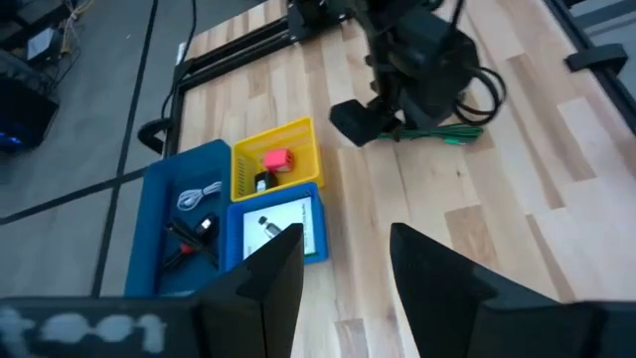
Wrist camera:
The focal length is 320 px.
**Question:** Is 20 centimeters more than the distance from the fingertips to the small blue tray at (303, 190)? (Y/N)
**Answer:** N

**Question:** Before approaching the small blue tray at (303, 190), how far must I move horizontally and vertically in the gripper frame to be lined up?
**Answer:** 3.6 centimeters to the left, 11.9 centimeters down

